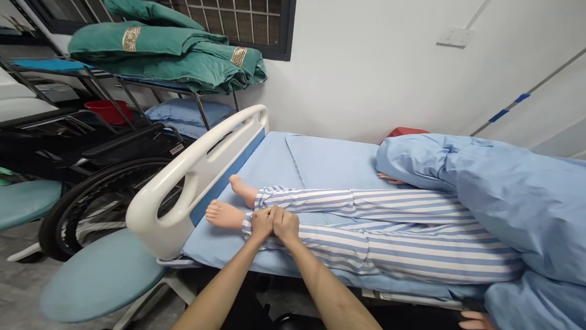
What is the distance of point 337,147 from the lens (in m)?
1.011

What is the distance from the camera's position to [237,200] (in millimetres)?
584

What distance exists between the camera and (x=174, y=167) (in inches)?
15.07

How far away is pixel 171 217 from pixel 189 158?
0.660 feet

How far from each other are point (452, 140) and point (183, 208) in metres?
1.016

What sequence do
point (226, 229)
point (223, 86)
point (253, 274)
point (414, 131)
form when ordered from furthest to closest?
point (414, 131) → point (223, 86) → point (253, 274) → point (226, 229)

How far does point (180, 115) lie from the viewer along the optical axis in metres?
1.216

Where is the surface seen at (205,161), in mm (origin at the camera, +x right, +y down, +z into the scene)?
(-256, -13, 482)

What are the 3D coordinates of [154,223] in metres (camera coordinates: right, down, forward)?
(-0.293, 0.161, 0.354)

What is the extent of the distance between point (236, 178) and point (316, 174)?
38.8 cm

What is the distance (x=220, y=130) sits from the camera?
50.7 cm

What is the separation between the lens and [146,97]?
1.584m

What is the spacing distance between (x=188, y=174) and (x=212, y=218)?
0.553 feet

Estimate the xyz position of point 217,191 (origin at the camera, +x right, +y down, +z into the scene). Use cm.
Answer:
(-26.7, 12.2, 58.6)

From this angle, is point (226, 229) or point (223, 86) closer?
point (226, 229)

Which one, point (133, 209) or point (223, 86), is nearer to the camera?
point (133, 209)

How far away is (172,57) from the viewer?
0.777 m

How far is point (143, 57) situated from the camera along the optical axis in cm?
81.8

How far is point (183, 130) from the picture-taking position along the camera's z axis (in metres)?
1.303

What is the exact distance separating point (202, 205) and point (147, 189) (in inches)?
8.04

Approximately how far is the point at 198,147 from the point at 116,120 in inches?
66.80

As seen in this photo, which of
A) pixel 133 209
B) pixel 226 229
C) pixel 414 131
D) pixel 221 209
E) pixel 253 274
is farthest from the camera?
pixel 414 131
